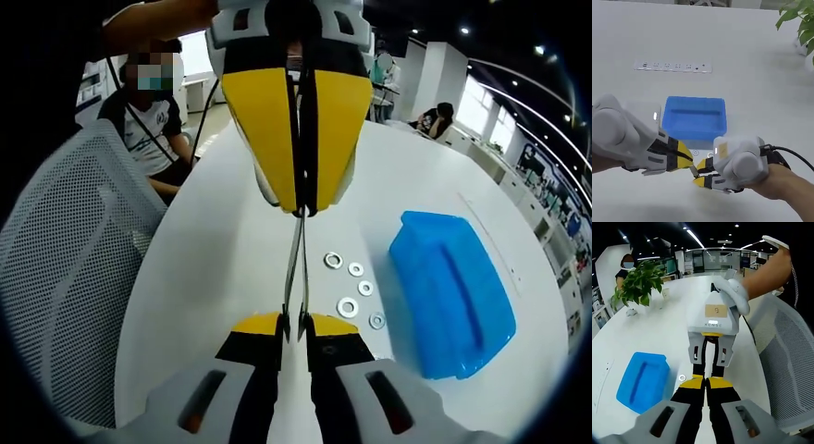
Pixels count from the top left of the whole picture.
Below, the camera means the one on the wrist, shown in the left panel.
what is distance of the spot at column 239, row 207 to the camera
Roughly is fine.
23 centimeters or so.
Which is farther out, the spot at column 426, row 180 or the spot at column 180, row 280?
The more distant is the spot at column 426, row 180.
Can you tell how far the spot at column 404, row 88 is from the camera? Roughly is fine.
Around 298 centimeters.
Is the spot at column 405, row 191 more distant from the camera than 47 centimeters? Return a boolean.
false
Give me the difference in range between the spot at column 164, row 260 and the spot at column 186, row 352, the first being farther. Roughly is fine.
5 centimeters.
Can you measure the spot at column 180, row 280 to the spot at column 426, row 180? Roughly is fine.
Roughly 47 centimeters.
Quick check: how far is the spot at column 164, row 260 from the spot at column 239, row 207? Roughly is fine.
The distance is about 11 centimeters.
